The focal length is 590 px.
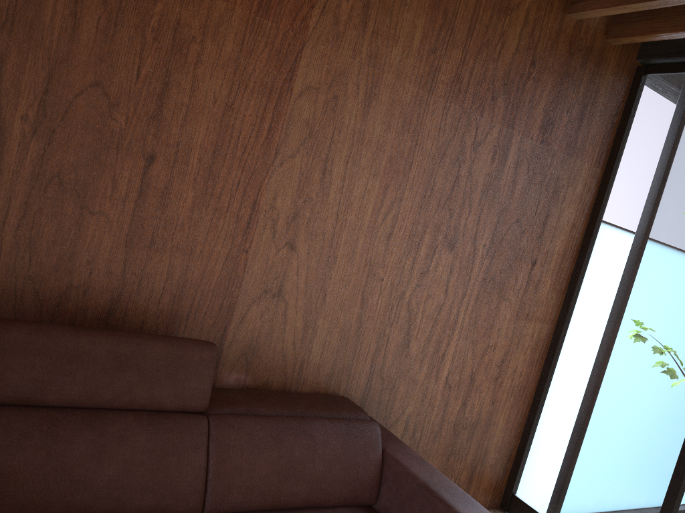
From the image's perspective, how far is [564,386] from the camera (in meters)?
2.84

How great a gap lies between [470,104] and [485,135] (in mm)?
154

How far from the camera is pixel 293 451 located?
186cm

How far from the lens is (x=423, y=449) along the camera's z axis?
2635mm

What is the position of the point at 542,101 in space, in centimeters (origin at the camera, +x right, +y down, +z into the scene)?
(82, -68, 255)

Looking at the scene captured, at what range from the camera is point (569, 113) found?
2648 millimetres

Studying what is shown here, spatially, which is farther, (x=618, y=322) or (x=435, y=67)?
(x=618, y=322)

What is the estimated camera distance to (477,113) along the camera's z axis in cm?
238

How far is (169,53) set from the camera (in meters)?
1.73

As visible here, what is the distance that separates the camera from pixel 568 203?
2776 mm

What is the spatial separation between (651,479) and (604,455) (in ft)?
0.72

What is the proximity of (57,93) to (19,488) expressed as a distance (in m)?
1.02

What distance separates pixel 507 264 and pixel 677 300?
70cm

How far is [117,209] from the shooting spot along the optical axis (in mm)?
1751

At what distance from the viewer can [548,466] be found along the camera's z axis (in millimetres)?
2832

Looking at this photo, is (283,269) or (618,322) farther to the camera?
(618,322)

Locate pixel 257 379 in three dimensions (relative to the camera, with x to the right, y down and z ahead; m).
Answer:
(-0.34, 0.43, 2.12)

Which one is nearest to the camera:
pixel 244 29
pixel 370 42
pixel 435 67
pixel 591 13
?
pixel 244 29

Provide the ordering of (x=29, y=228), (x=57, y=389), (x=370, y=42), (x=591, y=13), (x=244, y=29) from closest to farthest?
(x=57, y=389), (x=29, y=228), (x=244, y=29), (x=370, y=42), (x=591, y=13)

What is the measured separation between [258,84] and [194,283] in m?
0.67

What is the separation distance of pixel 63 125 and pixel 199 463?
1.02 metres

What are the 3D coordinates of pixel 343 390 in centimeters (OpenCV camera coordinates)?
(-3, 51, 233)

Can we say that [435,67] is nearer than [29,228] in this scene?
No
